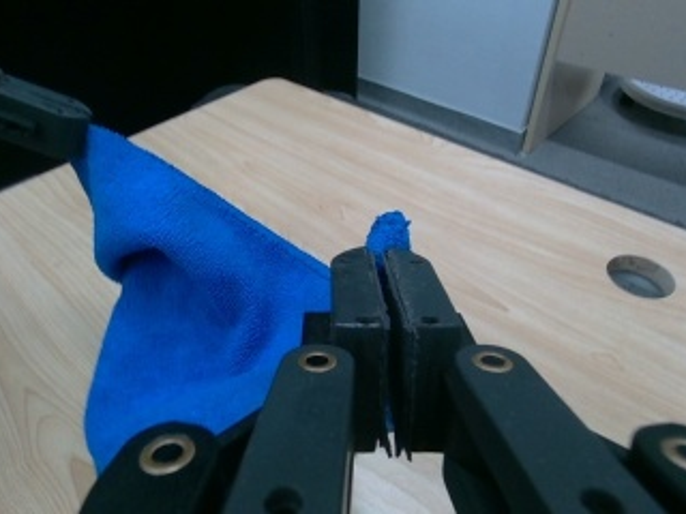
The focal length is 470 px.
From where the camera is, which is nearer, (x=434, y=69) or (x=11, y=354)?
(x=11, y=354)

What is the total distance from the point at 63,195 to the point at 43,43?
101.0 cm

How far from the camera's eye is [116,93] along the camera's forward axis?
56.41 inches

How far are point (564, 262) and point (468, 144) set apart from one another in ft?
4.398

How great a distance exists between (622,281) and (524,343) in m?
0.113

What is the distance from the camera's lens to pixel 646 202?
1.392m

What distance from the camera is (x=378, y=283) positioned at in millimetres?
92

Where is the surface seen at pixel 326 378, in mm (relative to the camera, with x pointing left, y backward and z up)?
(2, -66, -17)

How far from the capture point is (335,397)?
6.2cm

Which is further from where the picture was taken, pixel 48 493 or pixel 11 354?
pixel 11 354

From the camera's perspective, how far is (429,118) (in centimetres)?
178.3

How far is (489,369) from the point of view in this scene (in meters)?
0.067

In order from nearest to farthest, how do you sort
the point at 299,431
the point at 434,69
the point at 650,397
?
the point at 299,431
the point at 650,397
the point at 434,69

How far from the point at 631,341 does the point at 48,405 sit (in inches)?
16.08

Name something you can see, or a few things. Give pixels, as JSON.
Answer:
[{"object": "cloth", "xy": [194, 290]}]

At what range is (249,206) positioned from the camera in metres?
0.466

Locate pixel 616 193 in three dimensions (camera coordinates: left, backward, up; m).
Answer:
(-0.833, -1.426, 0.193)

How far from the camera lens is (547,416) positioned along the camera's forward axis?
0.189 ft
